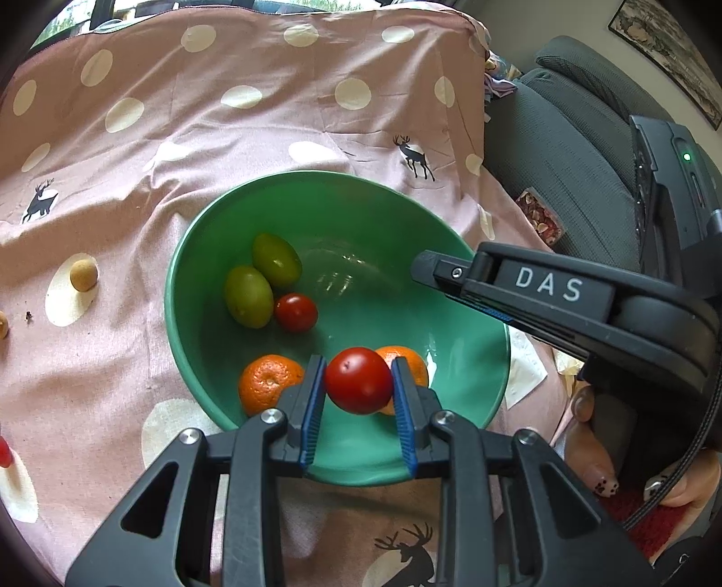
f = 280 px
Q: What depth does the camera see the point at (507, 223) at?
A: As far as I can tell, the point at (507, 223) is 506 mm from the camera.
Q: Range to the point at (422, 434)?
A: Seen from the camera, the point at (422, 434) lies at a depth of 72 mm.
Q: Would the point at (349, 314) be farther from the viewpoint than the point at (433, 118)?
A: No.
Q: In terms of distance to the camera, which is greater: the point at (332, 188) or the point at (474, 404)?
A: For the point at (332, 188) versus the point at (474, 404), the deeper object is the point at (332, 188).
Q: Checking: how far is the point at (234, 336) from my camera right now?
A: From the lens, the point at (234, 336) is about 169 mm away.
